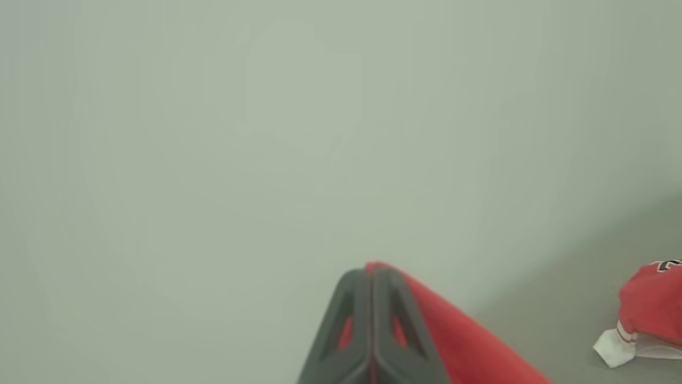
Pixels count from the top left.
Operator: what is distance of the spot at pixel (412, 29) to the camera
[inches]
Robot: about 30.7 inches
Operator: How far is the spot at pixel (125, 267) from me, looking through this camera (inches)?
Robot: about 24.0 inches
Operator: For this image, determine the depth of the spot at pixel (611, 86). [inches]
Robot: about 42.7 inches
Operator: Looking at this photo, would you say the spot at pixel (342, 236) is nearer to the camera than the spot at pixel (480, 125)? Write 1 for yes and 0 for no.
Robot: 1
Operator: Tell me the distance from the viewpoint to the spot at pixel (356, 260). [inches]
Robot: about 30.8 inches
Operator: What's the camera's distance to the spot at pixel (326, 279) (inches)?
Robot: about 29.9 inches
